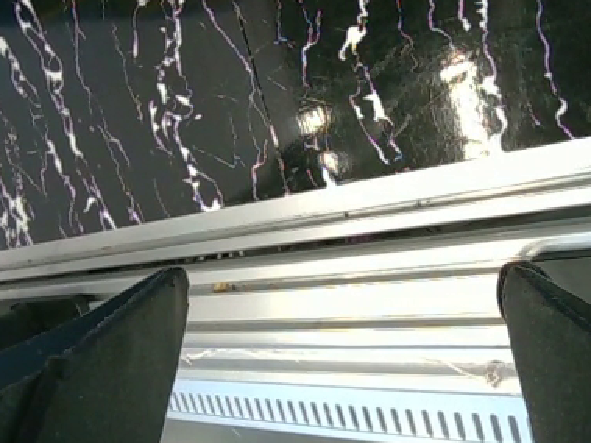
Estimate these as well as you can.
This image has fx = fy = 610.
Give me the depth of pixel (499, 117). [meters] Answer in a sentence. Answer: The estimated depth of pixel (499, 117) from the camera is 0.289 meters.
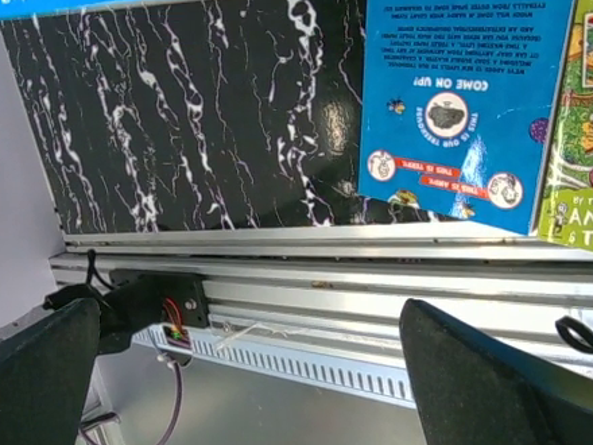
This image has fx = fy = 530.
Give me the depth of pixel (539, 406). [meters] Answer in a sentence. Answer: The estimated depth of pixel (539, 406) from the camera is 0.080 meters.
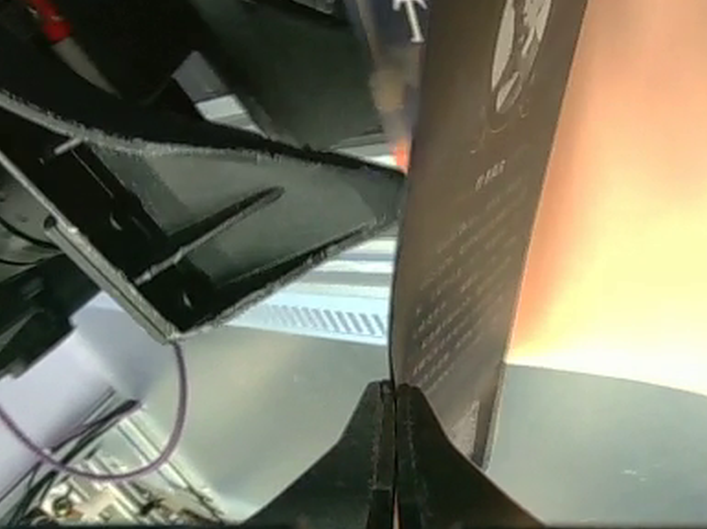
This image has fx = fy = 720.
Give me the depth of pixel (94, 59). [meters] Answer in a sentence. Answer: The estimated depth of pixel (94, 59) from the camera is 0.228 meters.
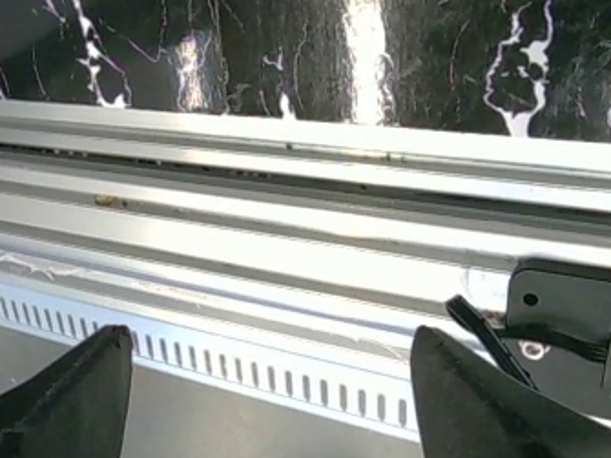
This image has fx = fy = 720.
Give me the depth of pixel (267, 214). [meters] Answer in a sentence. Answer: The estimated depth of pixel (267, 214) from the camera is 0.364 meters.
